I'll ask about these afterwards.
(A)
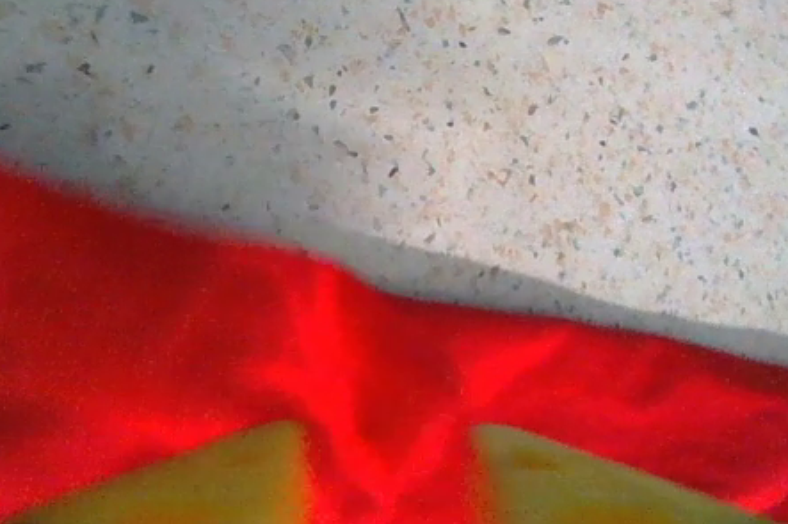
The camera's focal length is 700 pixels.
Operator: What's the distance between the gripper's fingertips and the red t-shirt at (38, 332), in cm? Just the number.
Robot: 7
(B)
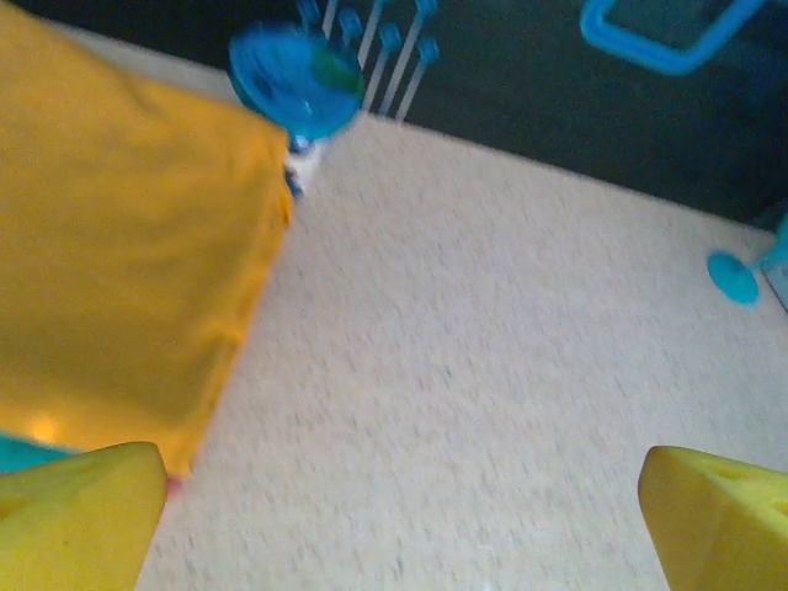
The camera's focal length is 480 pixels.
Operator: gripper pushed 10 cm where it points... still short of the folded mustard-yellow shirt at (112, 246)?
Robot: yes
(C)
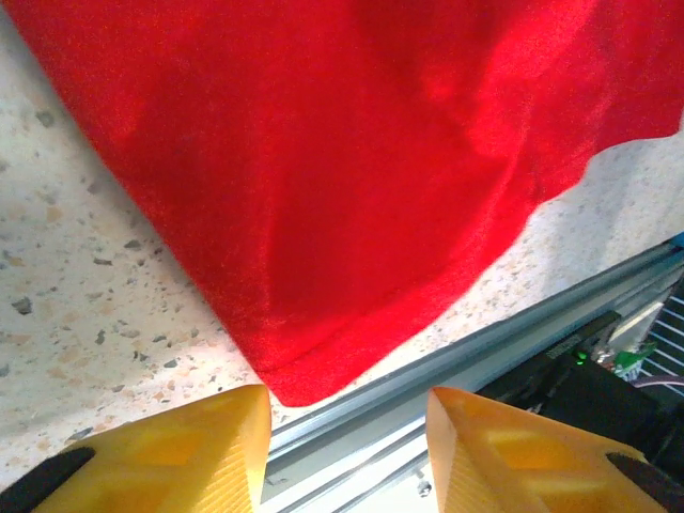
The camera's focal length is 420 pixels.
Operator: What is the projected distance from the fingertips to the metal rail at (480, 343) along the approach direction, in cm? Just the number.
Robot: 14
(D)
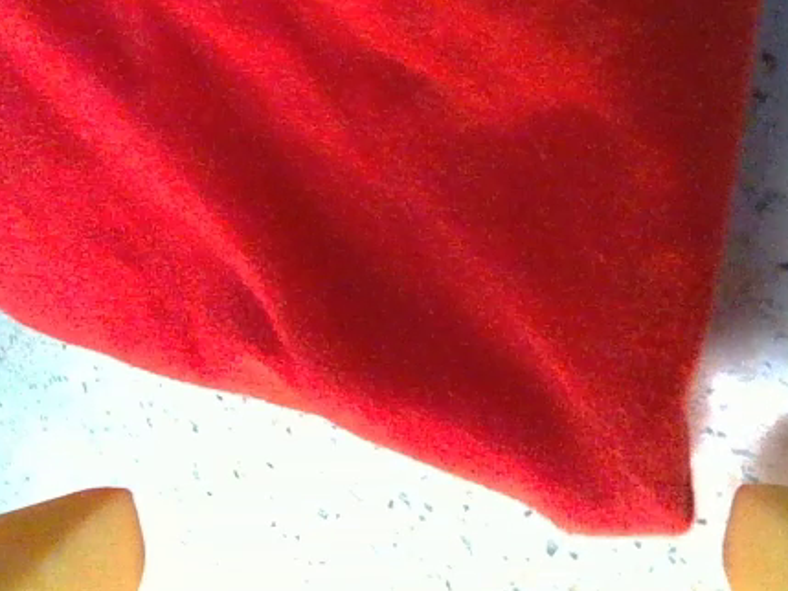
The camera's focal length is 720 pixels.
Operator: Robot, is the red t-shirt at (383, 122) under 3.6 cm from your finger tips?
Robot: no
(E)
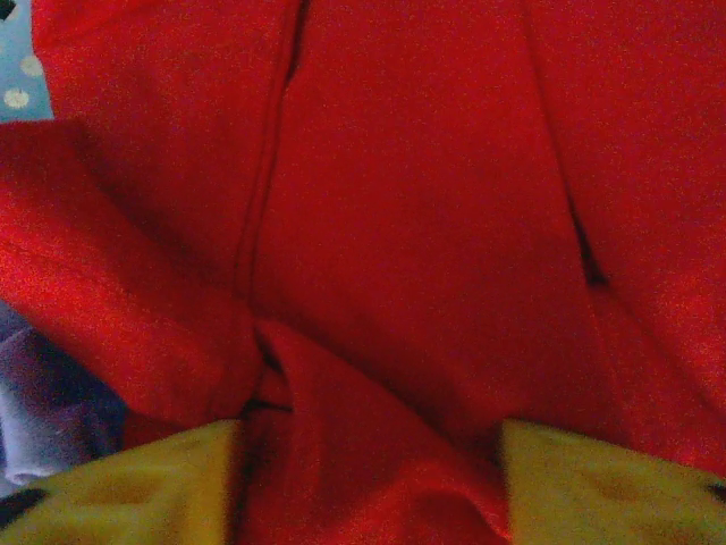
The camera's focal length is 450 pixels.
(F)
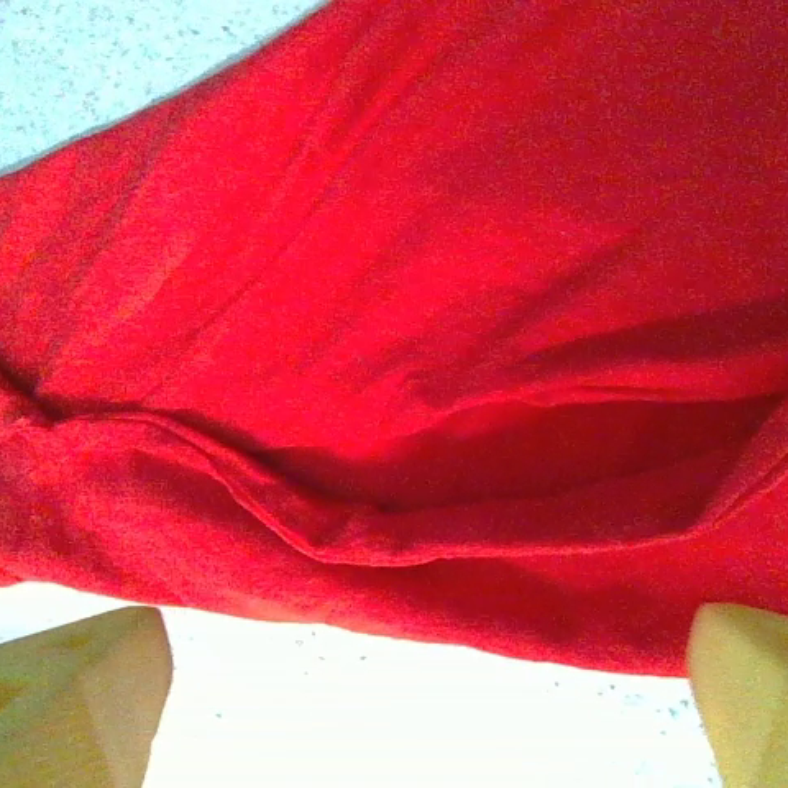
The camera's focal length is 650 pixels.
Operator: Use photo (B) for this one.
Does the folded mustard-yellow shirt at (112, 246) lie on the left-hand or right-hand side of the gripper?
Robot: left
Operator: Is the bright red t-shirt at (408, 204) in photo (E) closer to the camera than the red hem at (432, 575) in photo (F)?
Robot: yes
